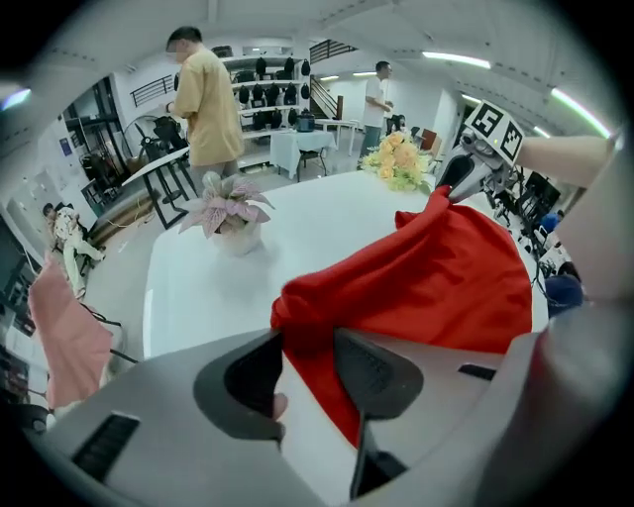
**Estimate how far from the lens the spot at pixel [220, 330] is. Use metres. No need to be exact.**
It's about 0.12 m away.

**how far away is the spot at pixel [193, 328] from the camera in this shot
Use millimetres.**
It's 119 mm away.

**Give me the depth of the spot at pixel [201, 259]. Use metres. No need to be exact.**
That's 0.17 m.

